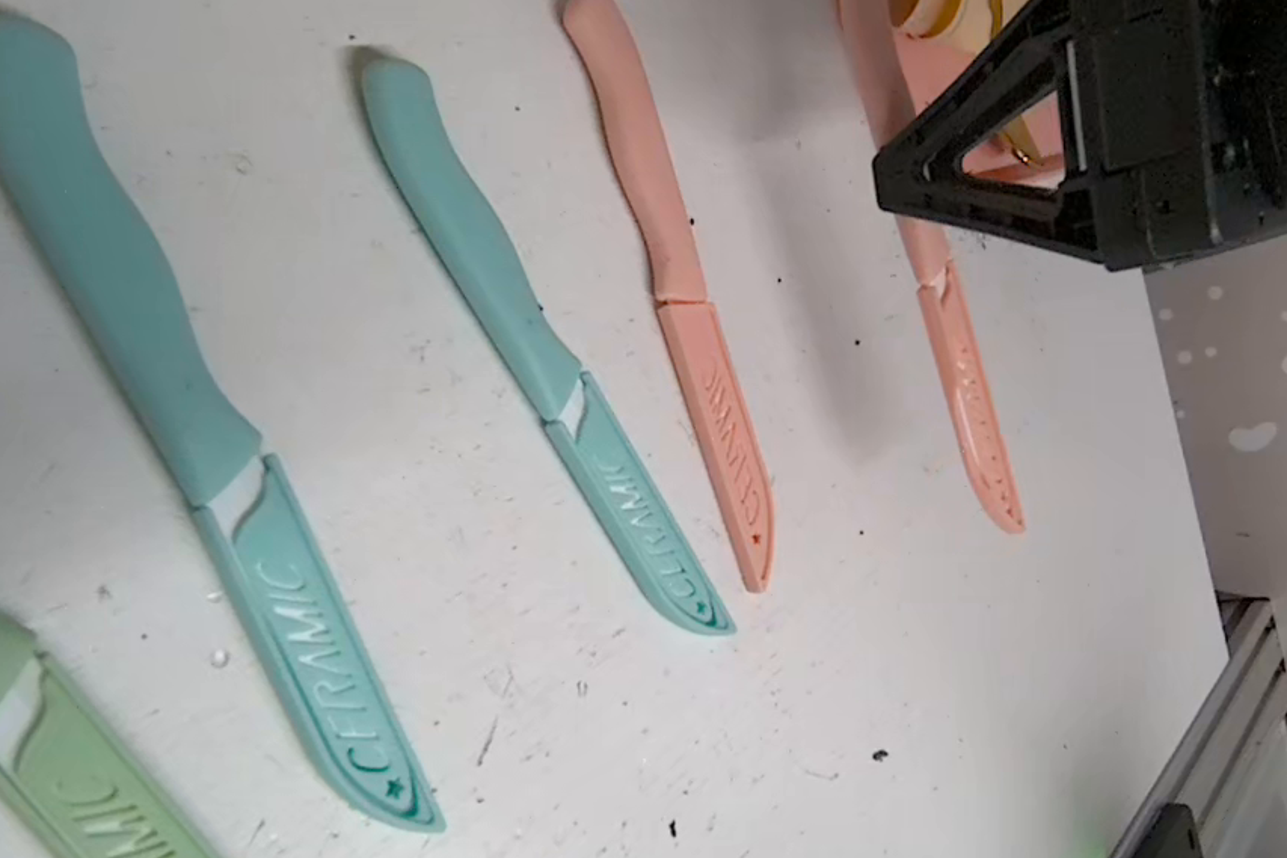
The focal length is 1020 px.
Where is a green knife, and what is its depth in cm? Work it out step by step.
Position in the image: (456, 219)
Opposite edges: (369, 57), (691, 630)
Size in pixels = sqrt((691 - 369)**2 + (630 - 57)**2) = 657 px
True size ~ 16.1 cm
Depth = focal length * true size / size in pixels = 1020 * 16.1 / 657 = 25.0 cm
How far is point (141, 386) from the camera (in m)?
0.196
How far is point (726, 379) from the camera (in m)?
0.316
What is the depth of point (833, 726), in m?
0.342
